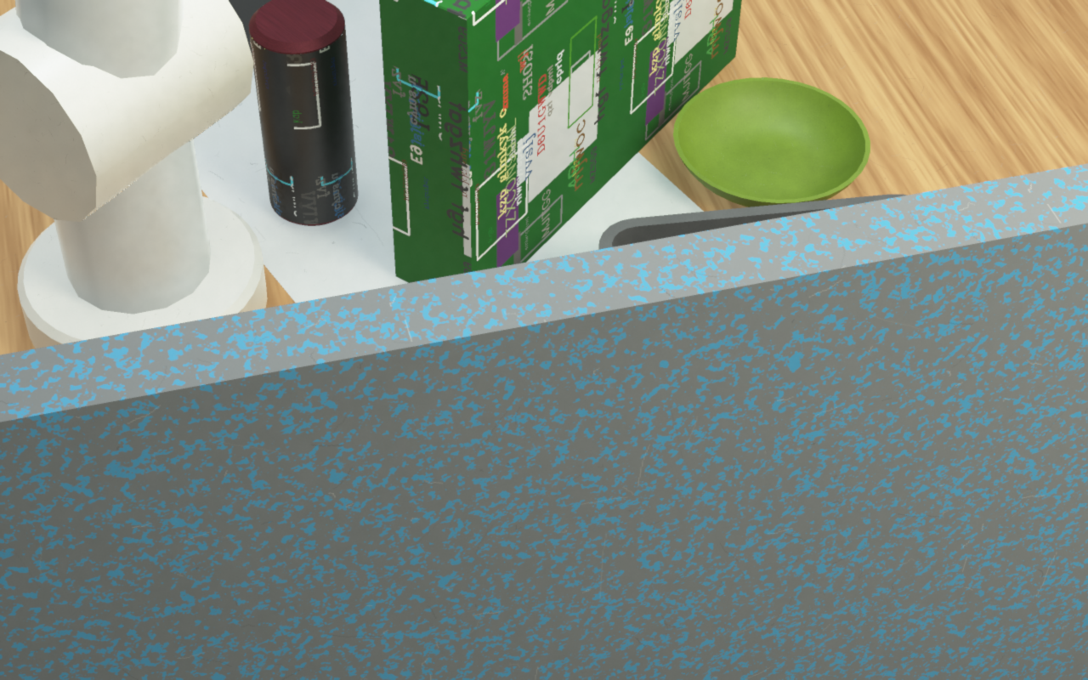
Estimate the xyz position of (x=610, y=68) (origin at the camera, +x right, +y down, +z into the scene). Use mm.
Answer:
(38, -157, 1051)

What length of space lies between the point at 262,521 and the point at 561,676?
12.0 cm

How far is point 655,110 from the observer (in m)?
1.13

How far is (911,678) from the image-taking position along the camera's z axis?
1.855 feet

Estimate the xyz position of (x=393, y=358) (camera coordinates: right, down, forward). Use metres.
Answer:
(-0.033, 0.004, 0.404)

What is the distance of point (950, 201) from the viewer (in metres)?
0.44

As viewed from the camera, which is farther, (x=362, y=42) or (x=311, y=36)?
(x=362, y=42)

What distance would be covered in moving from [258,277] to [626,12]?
257mm

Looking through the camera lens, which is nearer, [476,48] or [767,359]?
[767,359]

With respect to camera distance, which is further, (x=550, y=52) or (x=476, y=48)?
(x=550, y=52)

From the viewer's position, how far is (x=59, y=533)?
1.360ft

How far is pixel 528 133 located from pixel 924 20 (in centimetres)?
37.6

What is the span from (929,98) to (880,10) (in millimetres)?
98

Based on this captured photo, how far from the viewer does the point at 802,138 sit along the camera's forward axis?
44.92 inches

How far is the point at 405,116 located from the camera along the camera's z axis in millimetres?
962

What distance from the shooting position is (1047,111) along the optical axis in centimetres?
117.3

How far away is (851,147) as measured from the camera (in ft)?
3.67

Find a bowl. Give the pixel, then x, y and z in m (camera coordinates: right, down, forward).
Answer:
[771,142], at (0.142, -0.124, 1.141)
